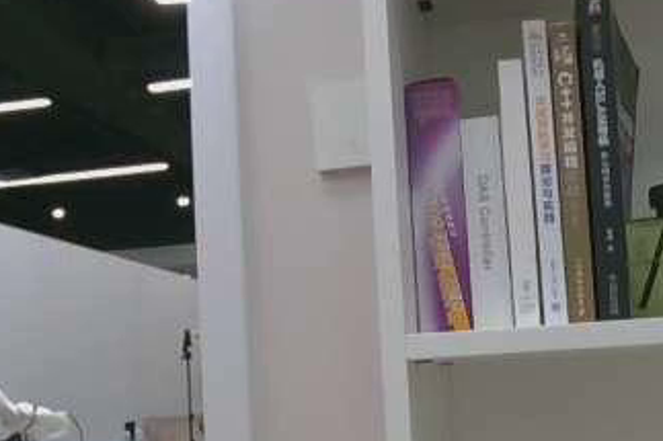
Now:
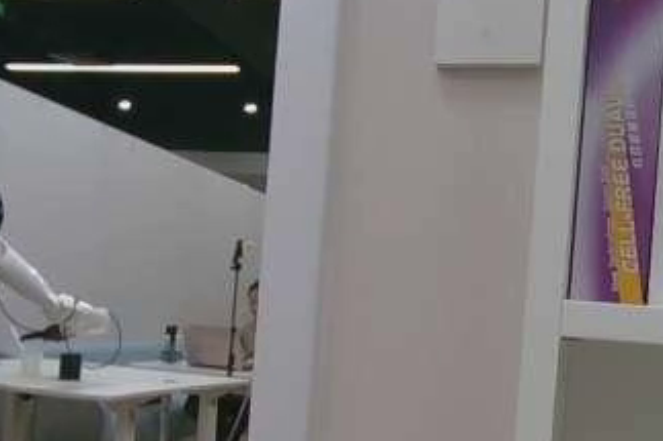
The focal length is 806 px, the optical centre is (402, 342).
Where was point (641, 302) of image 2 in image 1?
[469, 329]
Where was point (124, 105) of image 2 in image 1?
[57, 214]
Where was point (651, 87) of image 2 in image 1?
[455, 180]
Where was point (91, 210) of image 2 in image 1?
[37, 319]
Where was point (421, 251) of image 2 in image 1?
[325, 315]
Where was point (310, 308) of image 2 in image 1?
[243, 372]
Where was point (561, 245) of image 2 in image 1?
[399, 298]
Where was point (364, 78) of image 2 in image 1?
[263, 188]
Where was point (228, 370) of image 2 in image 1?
out of view
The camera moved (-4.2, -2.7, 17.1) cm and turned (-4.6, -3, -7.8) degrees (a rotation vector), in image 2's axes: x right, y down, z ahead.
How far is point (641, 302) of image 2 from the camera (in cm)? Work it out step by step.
Same point in image 1: (469, 329)
Lens distortion: small
Corrected for the turn = (469, 329) rotated by (4.6, 3, 7.8) degrees = (518, 276)
Shift in x = 518 - 641 = -123 px
Pixels from centre = 518 - 402 = 116 px
Depth = (focal length · move right - pixels from centre · move ahead) / shift = (806 · (-4.2) - 116 · 17.1) / (-123) = (-3385.2 - 1983.6) / (-123) = -5368.8 / (-123) = 43.6 cm
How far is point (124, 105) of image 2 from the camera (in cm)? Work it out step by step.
Same point in image 1: (57, 214)
Lens distortion: small
Corrected for the turn = (57, 214) rotated by (4.6, 3, 7.8) degrees = (125, 107)
Shift in y = 107 - 105 = 2 px, too small to triangulate
Depth by eye ≈ 626.2 cm
